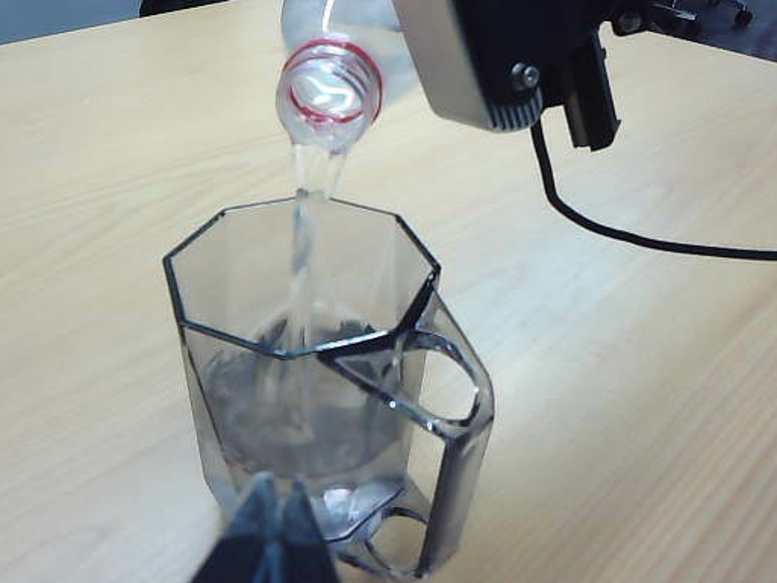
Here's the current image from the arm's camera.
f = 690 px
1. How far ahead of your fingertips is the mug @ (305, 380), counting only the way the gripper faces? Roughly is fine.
7 centimetres
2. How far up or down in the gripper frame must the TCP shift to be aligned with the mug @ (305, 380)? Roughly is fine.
4 centimetres down
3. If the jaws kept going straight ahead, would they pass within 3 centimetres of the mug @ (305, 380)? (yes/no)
no
